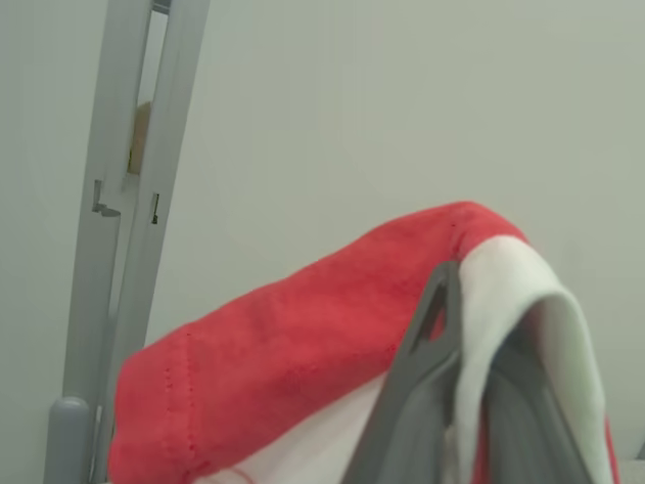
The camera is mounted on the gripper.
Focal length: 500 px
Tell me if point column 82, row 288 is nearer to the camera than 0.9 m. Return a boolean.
True
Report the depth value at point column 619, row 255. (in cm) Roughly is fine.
Around 72 cm.
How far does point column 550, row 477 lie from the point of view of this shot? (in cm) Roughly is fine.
Roughly 6 cm from the viewpoint.
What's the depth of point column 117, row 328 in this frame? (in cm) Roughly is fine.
Approximately 64 cm.
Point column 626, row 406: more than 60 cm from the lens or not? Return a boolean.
True
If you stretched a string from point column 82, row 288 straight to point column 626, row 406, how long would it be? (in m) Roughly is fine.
roughly 0.89 m
